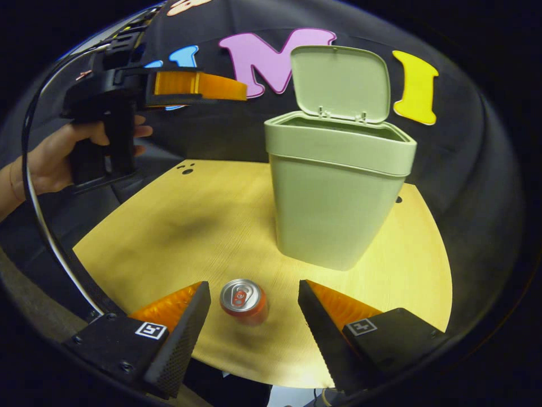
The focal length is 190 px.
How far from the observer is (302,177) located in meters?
0.221

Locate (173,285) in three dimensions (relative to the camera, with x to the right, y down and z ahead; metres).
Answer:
(-0.190, 0.185, 0.289)

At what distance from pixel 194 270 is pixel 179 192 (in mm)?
385

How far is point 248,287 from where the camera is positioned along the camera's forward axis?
179mm

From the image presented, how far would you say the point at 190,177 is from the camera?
0.696 m

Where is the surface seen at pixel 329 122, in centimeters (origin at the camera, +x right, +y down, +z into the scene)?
(12.2, -18.3, 31.7)

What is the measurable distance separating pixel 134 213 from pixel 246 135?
1.719 ft

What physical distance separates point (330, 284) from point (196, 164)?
790 millimetres

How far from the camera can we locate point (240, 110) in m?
0.532

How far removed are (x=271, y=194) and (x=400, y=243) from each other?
1.296 ft

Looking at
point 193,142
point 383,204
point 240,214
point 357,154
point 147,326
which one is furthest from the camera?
point 193,142

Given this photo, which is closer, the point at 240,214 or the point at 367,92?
the point at 367,92

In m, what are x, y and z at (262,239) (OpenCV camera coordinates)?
(-0.017, 0.091, 0.392)

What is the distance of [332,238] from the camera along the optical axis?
0.261m

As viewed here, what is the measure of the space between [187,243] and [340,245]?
0.332 metres

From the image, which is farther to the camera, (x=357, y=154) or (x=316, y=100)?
(x=316, y=100)

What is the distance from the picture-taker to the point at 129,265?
0.320 m

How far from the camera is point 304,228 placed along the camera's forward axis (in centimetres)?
27.5

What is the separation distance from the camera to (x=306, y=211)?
0.253 metres

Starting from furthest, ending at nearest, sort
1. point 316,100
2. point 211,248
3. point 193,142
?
point 193,142 > point 211,248 > point 316,100

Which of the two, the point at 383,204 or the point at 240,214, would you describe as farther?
the point at 240,214

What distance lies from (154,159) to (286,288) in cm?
93.7

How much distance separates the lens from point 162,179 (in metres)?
0.716
